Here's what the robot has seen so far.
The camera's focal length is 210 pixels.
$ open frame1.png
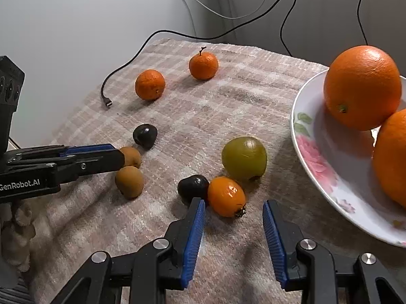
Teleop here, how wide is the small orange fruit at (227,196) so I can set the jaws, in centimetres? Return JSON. {"answer_cm": 2.8}
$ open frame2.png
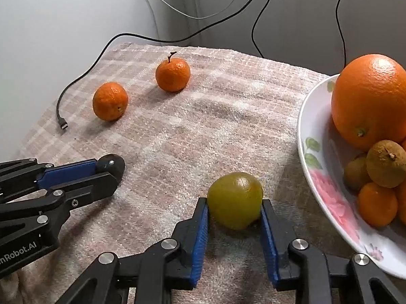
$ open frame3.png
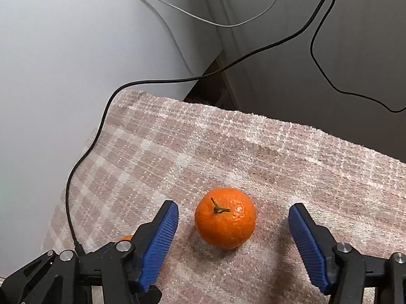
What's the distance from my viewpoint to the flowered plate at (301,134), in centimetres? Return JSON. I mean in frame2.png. {"answer_cm": 12.1}
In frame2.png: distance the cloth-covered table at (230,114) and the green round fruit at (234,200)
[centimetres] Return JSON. {"answer_cm": 9.5}
